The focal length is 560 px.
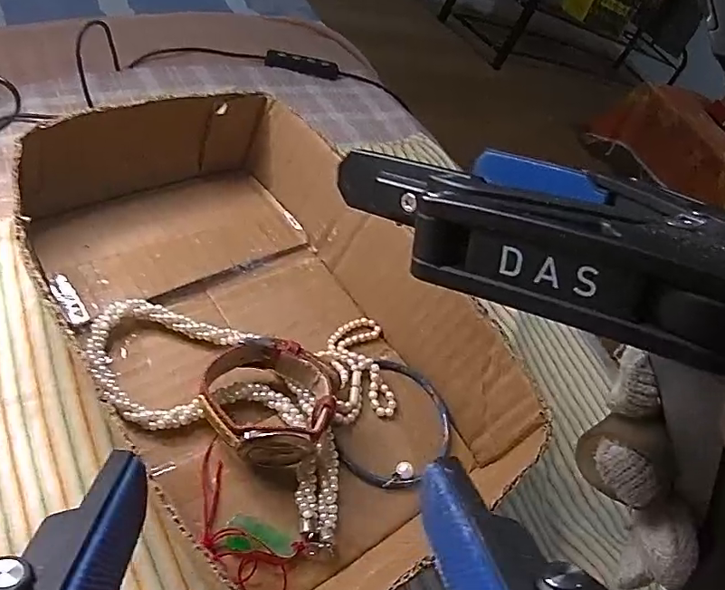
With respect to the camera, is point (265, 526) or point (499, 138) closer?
point (265, 526)

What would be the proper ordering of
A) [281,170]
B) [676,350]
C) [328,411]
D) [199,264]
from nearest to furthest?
1. [676,350]
2. [328,411]
3. [199,264]
4. [281,170]

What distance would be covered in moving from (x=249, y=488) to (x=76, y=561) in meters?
0.168

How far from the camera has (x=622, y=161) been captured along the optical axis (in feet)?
5.038

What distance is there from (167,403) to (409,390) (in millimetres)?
128

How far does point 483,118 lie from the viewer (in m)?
1.426

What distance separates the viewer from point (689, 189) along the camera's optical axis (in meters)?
1.384

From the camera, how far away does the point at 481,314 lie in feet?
0.908

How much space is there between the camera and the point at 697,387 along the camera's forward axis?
12.0 cm

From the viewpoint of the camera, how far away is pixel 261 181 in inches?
14.05

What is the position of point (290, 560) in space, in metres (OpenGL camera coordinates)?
(-0.028, -0.113, -0.217)

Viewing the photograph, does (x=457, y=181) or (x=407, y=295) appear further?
(x=407, y=295)

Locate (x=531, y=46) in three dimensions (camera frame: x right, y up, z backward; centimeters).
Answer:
(71.5, 100.3, -204.9)

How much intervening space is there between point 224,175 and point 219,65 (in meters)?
0.167

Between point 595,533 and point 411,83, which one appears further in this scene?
point 411,83

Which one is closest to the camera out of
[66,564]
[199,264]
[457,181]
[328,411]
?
[66,564]

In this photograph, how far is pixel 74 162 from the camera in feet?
0.876

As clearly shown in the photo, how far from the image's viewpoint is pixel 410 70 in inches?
56.94

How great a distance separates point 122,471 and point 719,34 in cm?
14.8

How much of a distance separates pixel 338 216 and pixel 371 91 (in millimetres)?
247

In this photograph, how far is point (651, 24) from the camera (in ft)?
6.779

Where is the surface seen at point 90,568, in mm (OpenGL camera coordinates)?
(-40, -42, -70)

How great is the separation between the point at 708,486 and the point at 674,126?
1571 millimetres
